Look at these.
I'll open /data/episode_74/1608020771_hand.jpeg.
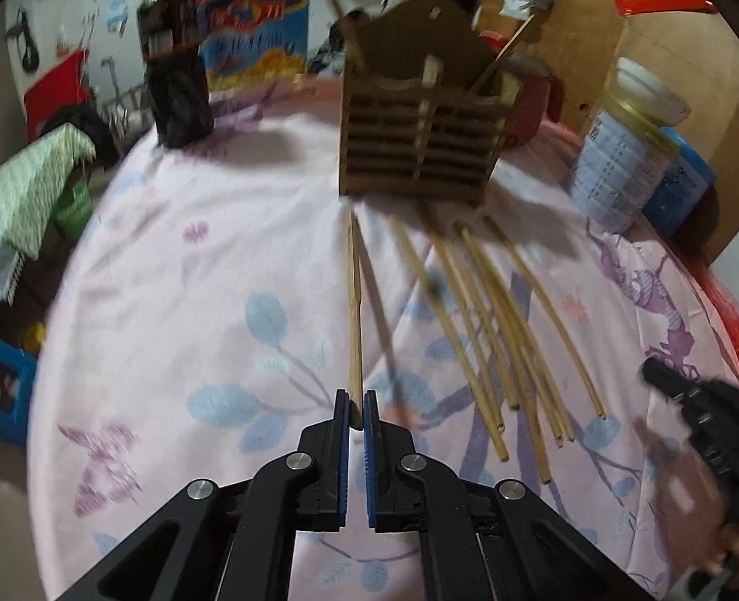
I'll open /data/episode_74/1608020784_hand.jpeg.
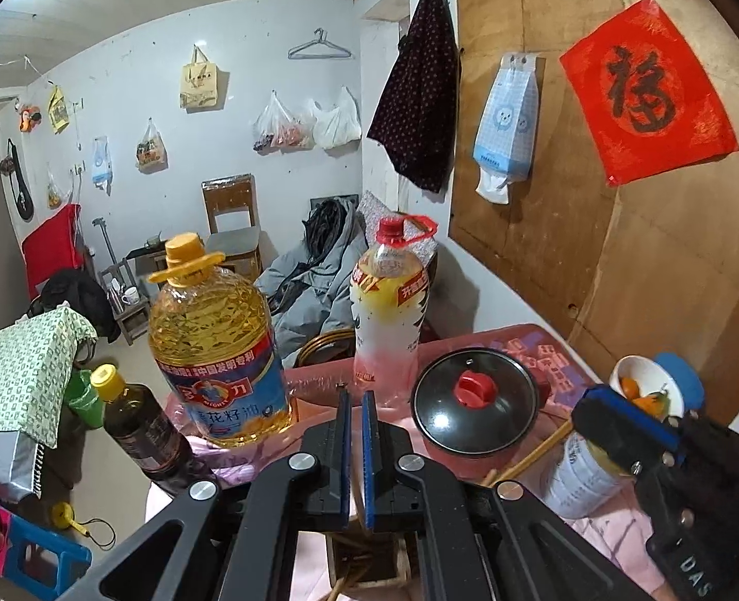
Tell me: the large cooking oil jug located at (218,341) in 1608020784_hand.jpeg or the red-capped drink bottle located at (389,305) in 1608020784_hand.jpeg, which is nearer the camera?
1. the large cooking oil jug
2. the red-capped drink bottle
1.
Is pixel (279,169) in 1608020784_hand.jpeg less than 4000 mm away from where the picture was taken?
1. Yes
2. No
1.
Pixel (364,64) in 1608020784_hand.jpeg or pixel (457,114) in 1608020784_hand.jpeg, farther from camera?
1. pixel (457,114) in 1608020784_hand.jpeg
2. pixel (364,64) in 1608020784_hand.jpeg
2.
